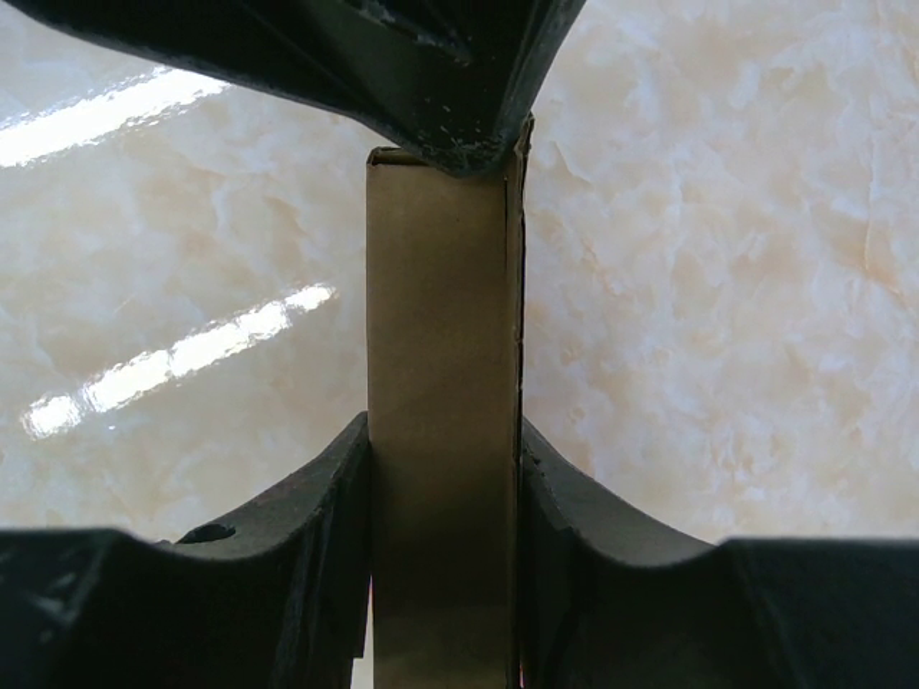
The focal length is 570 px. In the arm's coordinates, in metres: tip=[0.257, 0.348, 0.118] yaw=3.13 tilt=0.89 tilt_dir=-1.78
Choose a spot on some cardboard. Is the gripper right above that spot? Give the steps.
Cardboard: at (445, 236)
Spot straight below the gripper: (445, 425)
Error right in the picture ~ -0.007 m
Error up in the picture ~ 0.044 m
Picture right, in the arm's axes = (cos(yaw), sin(yaw)) = (cos(3.13), sin(3.13)) = (-1.000, 0.012)
Picture up, in the arm's axes = (-sin(yaw), cos(yaw)) = (-0.012, -1.000)
Move = error right * picture right + error up * picture up = -0.007 * (-1.000, 0.012) + 0.044 * (-0.012, -1.000) = (0.006, -0.044) m
New position = tip + move = (0.257, 0.348) + (0.006, -0.044) = (0.263, 0.304) m
Length of the move = sqrt(0.006**2 + (-0.044)**2) = 0.044 m
Lined up (within 0.02 m)? 0.044 >= 0.02, so no
